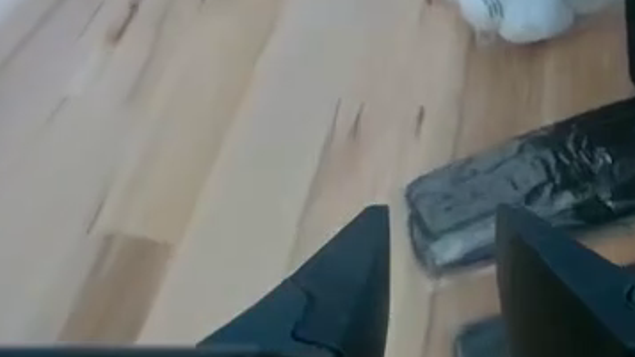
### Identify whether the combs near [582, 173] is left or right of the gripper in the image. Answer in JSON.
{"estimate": "right"}

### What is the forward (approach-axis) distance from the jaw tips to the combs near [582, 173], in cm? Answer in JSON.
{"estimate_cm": 10.3}

